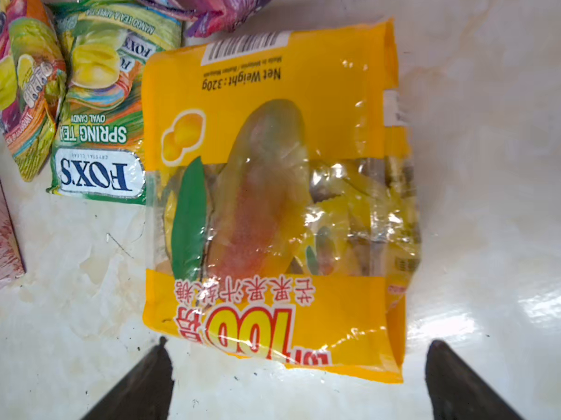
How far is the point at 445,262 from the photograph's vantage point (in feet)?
0.552

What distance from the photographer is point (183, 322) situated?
164mm

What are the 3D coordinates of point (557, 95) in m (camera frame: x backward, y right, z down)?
(-0.137, 0.131, -0.051)

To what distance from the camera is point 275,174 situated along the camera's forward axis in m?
0.135

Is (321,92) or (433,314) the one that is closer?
(321,92)

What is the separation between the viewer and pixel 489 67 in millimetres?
147

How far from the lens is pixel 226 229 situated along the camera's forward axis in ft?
0.487

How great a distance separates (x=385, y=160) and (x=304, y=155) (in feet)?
0.107

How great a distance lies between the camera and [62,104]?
24.8cm

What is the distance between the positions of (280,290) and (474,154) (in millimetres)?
118

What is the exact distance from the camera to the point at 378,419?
19.6 cm

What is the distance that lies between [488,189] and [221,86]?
5.55 inches

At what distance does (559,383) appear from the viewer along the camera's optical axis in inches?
6.05

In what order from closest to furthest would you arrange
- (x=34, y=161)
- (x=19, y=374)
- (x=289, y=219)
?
(x=289, y=219), (x=34, y=161), (x=19, y=374)

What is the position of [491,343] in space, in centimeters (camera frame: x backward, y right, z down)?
(-16.4, 11.1, 6.5)

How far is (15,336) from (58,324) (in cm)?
7.8

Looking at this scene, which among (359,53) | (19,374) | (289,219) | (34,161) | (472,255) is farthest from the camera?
(19,374)

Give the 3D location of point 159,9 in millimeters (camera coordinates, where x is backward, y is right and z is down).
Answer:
(-185, -72, -115)

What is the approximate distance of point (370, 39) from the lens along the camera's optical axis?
115mm

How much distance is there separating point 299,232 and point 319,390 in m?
0.125

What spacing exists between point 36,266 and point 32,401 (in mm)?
136

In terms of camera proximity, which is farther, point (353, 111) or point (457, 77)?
point (457, 77)

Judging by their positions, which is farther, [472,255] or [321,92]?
[472,255]
